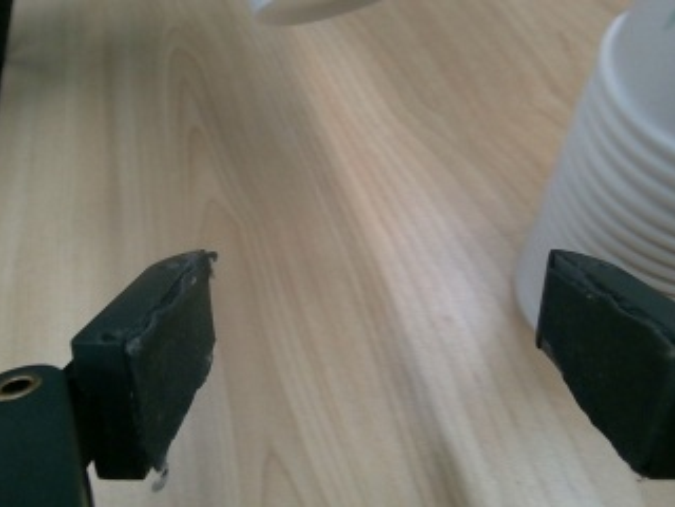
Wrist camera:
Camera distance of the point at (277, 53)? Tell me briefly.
About 29.9 cm from the camera.
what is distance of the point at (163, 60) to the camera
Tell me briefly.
Somewhere near 31.1 cm.
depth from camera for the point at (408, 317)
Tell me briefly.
Maybe 18.7 cm.
